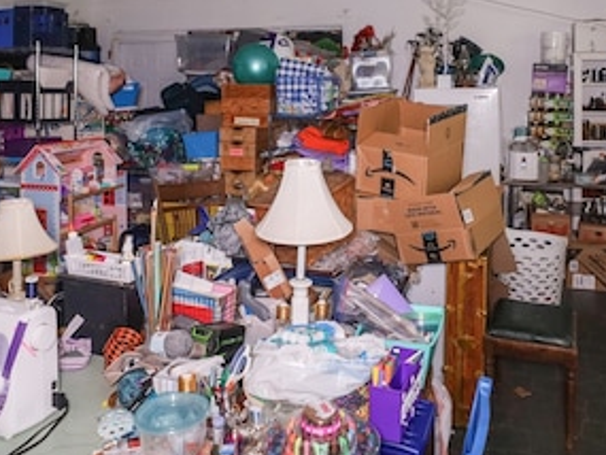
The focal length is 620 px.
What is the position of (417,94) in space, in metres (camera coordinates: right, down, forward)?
(0.88, -1.01, 4.59)

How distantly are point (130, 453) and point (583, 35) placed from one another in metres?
4.87

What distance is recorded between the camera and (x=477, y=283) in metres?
3.01

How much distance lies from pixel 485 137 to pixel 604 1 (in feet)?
6.13

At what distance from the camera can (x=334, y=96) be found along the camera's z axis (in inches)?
172

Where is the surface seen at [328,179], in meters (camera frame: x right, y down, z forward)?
(0.15, -0.27, 3.41)

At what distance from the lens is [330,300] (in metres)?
2.18

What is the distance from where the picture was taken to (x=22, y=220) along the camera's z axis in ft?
6.71

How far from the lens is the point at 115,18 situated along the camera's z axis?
6642 mm

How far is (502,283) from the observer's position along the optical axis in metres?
3.86

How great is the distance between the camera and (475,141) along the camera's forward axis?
4496 mm

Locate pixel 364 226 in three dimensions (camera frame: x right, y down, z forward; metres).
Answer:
(0.33, -0.01, 3.22)

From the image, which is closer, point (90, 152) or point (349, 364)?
point (349, 364)

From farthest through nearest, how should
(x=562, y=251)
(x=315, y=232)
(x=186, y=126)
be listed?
(x=186, y=126) > (x=562, y=251) > (x=315, y=232)

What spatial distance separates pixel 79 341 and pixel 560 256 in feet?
10.3

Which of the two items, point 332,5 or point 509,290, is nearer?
point 509,290

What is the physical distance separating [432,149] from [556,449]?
1478mm

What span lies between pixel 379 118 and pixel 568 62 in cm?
245

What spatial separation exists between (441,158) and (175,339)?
6.37 feet

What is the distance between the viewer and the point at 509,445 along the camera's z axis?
2866 millimetres

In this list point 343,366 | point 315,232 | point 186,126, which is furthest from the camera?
point 186,126

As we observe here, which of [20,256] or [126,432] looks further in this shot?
[20,256]

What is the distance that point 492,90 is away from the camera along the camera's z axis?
4.42 m
